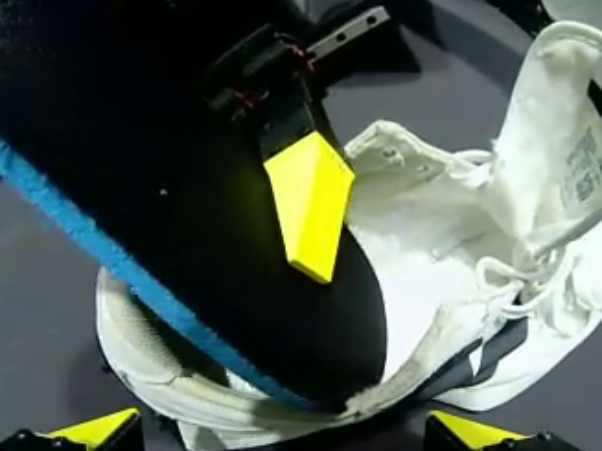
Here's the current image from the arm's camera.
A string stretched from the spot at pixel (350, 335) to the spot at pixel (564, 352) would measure 134 mm.
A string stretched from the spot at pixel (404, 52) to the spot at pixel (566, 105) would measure 297 mm.
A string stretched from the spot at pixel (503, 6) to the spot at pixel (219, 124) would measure 3019 mm.
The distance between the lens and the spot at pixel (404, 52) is 382 mm.
